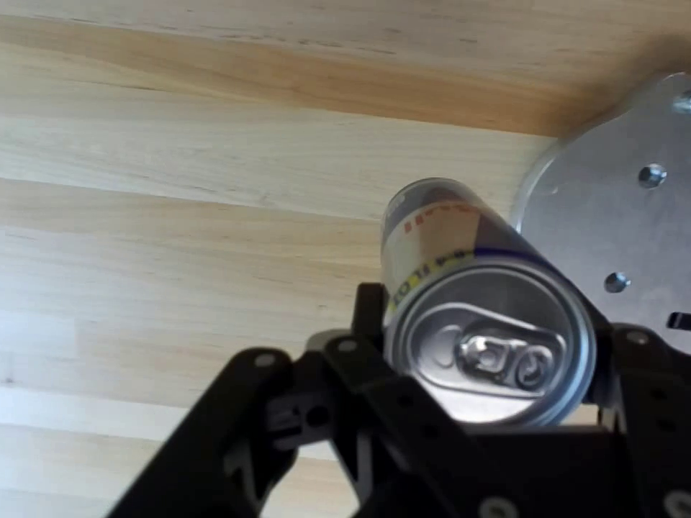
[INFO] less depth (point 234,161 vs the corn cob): not in frame
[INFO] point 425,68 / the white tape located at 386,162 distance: no white tape in this image
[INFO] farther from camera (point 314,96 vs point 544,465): point 314,96
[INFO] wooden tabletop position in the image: 174,244
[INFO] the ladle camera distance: not in the image
